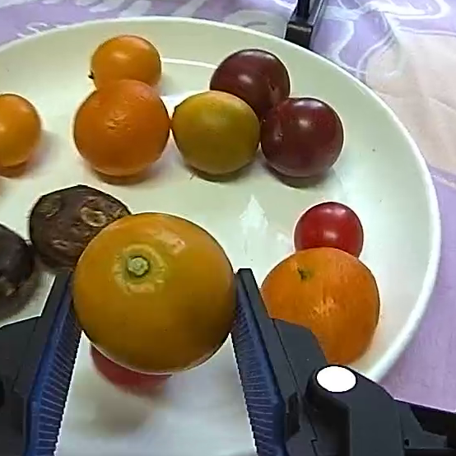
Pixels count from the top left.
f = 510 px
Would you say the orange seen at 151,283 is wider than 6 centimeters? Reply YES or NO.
NO
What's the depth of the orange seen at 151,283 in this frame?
10.2 centimeters
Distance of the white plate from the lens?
14.8 centimeters
